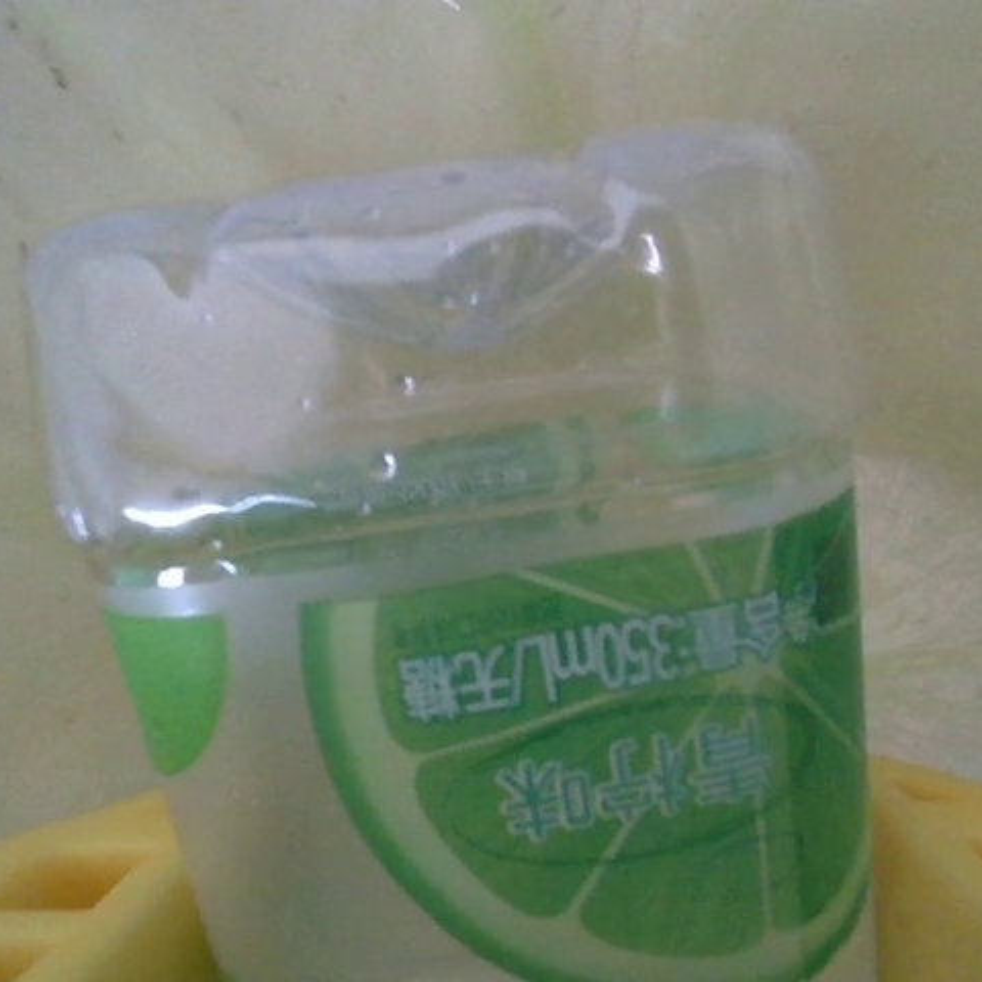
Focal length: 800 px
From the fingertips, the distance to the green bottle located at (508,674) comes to 1.8 in.
